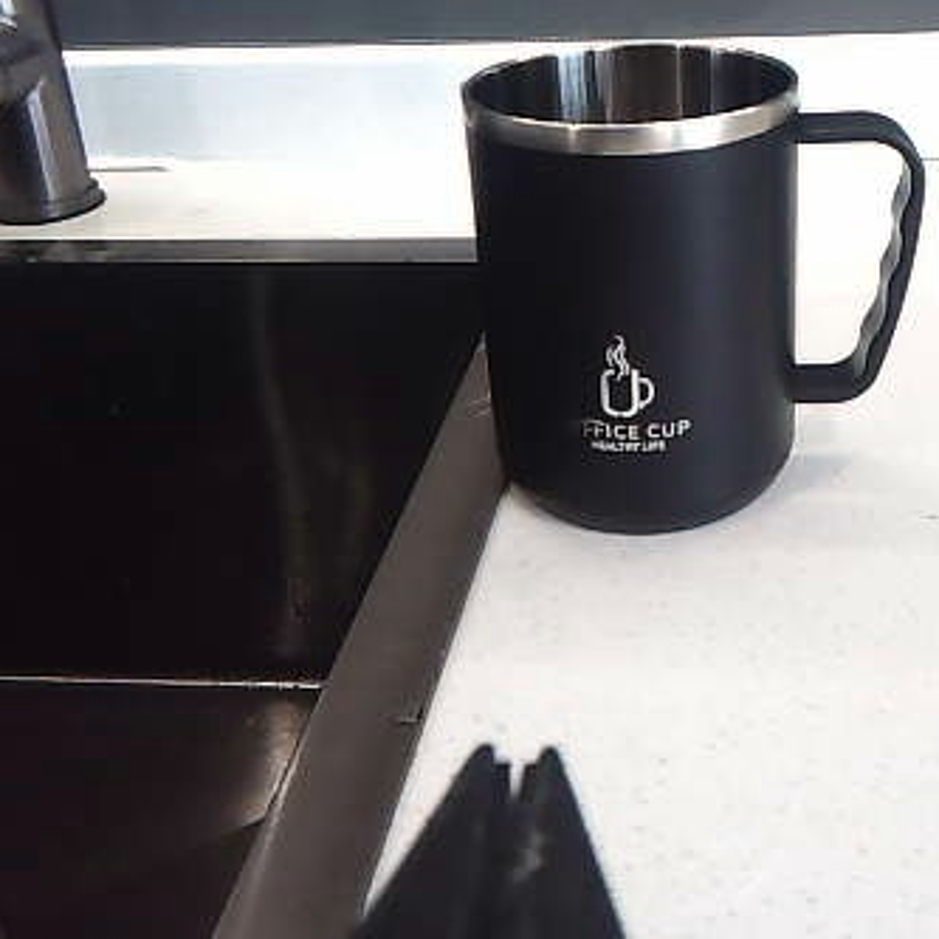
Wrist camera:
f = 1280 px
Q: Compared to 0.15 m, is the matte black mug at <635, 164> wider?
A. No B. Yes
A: A.
